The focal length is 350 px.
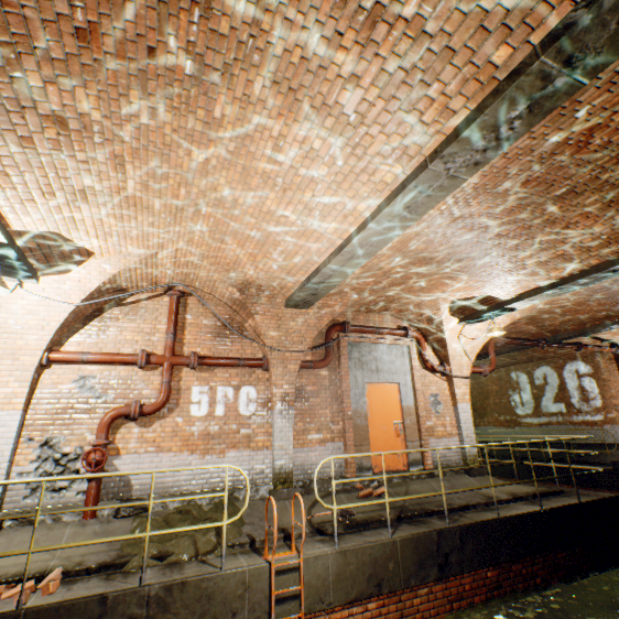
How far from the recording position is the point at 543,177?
4.51m

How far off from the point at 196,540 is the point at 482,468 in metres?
7.50

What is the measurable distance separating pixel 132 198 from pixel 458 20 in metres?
4.16

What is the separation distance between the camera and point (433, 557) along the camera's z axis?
611 centimetres

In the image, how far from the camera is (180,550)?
5527 millimetres

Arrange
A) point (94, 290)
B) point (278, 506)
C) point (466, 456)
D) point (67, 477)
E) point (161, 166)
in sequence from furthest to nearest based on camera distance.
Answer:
point (466, 456), point (278, 506), point (94, 290), point (67, 477), point (161, 166)

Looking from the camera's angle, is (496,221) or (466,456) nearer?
(496,221)

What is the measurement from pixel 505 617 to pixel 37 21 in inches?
395

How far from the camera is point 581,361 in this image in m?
15.7

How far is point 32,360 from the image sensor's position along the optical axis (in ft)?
21.2

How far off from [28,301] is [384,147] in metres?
6.49

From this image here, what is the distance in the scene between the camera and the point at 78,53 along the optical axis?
9.26 feet

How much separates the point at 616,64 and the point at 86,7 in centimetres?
419

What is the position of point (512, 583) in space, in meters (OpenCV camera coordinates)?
(3.75, 5.02, 6.62)

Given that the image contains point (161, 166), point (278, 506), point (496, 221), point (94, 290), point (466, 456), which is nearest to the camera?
point (161, 166)

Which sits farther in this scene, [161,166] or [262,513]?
[262,513]

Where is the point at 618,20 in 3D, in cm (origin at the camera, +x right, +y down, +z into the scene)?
(211, -197, 229)

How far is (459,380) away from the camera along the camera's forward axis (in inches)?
400

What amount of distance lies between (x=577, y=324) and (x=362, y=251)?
9.67 m

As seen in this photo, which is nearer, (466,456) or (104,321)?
(104,321)

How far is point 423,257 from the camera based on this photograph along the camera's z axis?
21.8 ft

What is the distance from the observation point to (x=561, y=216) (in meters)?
5.47

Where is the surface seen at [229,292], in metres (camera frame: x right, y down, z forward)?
(-1.69, -0.38, 7.52)
